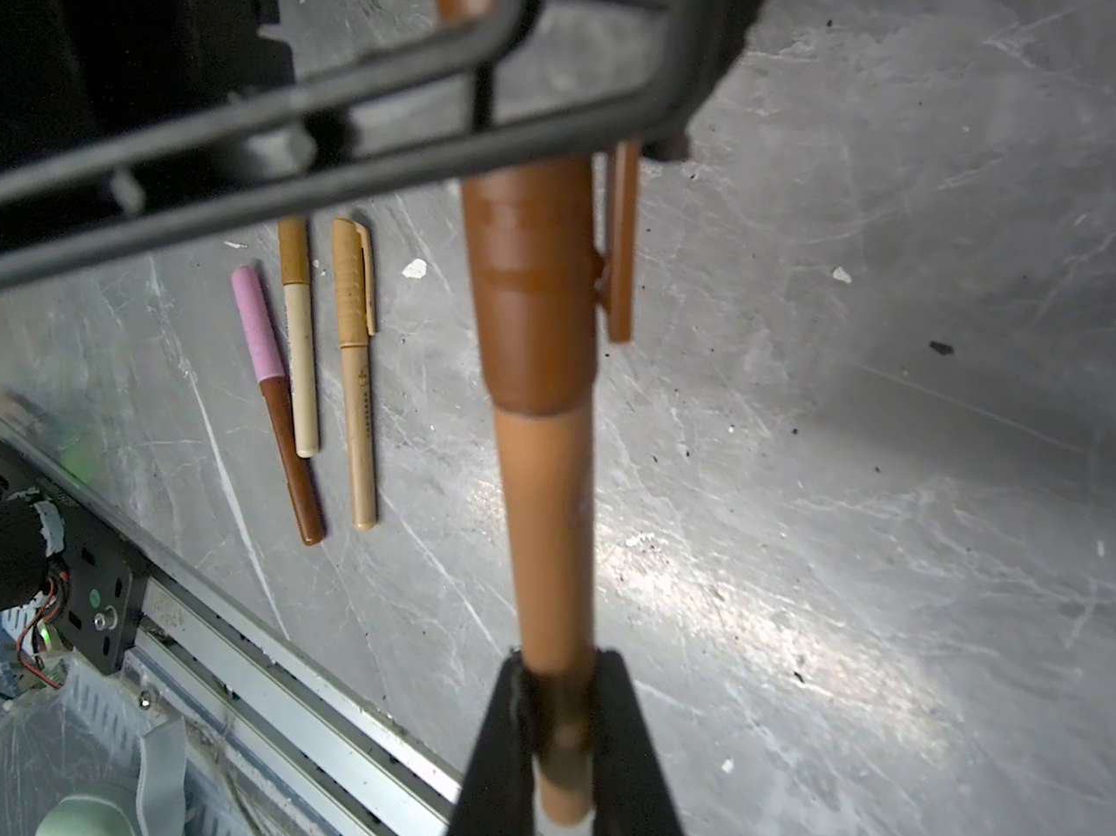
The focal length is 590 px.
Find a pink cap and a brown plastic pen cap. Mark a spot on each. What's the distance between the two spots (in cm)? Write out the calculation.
Pink cap: pixel (249, 293), depth ≈ 30.2 cm
Brown plastic pen cap: pixel (354, 249), depth ≈ 27.2 cm
Offset across the image ≈ 6.7 cm
Depth offset = 30.2 − 27.2 = 3.0 cm
Straight-line distance = √(offset across the image² + depth offset²) = √(6.7² + 3.0²) = 7.3 cm
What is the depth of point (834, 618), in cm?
19.3
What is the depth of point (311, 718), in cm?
28.9
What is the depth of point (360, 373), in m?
0.271
